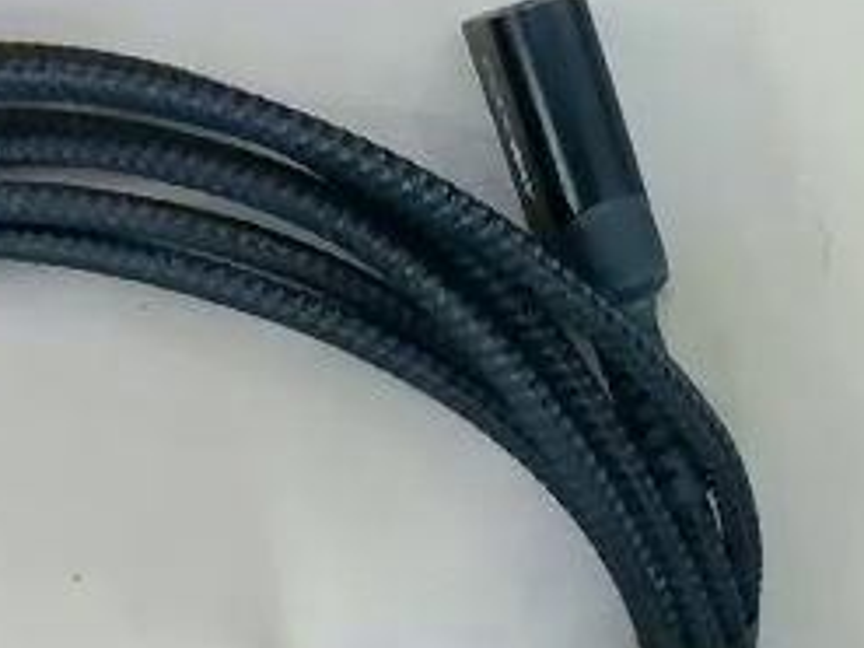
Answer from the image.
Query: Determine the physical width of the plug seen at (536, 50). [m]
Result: Side to side, the width of the plug seen at (536, 50) is about 0.012 metres.
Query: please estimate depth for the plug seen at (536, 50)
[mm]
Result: From the viewpoint of this photo, the plug seen at (536, 50) is 122 millimetres away.
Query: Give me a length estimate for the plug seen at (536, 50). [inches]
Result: Along its longest axis, the plug seen at (536, 50) measures 1.2 inches.
